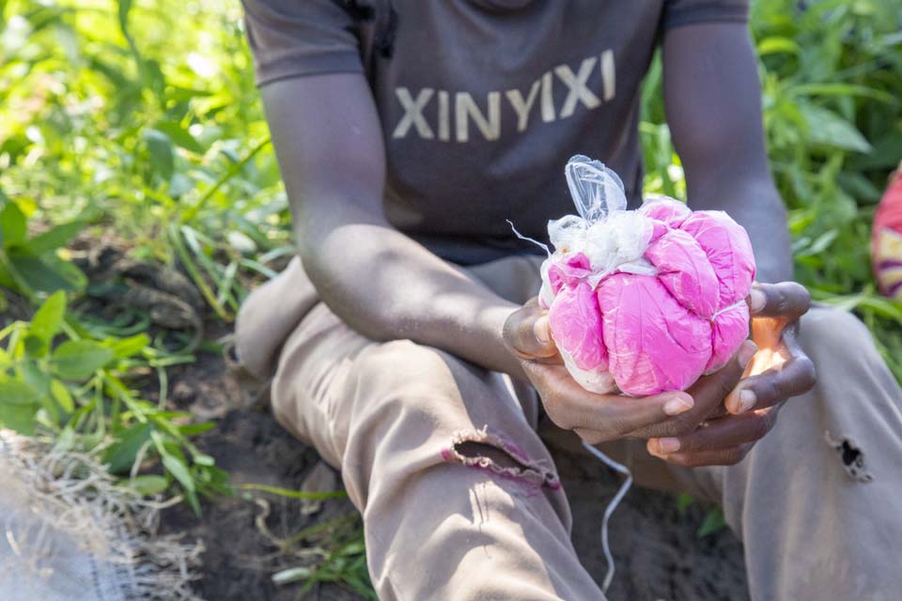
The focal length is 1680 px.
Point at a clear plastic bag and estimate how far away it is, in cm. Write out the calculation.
Location: (643, 286)
Endpoints: (566, 168), (708, 371)
Apparent size = √((708 − 566)² + (371 − 168)²) = 248 px
True size ≈ 17.1 cm
Depth = focal length × true size / apparent size = 1680 × 17.1 / 248 = 115.8 cm
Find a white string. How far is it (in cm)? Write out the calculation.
Location: (611, 510)
Endpoints: (607, 591), (611, 459)
Apparent size = √((611 − 607)² + (591 − 459)²) = 132 px
True size ≈ 11.6 cm
Depth = focal length × true size / apparent size = 1680 × 11.6 / 132 = 147.6 cm
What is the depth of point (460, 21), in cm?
150.4
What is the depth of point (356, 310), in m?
1.416
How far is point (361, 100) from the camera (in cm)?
149.9
